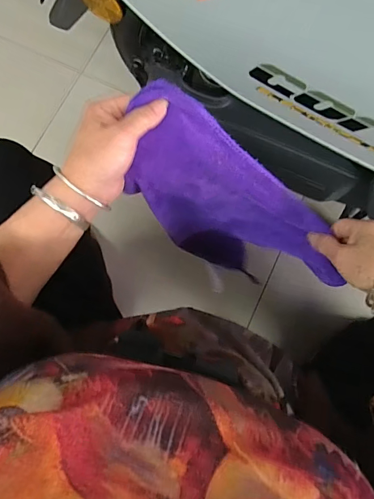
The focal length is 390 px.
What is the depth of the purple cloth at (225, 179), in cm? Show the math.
Endpoints: (135, 94), (340, 287)
Real size ≈ 33.4 cm
Size in the image = √((340 − 135)² + (287 − 94)²) = 282 px
Depth = focal length × real size ÷ size in the image = 390 × 33.4 ÷ 282 = 46.2 cm
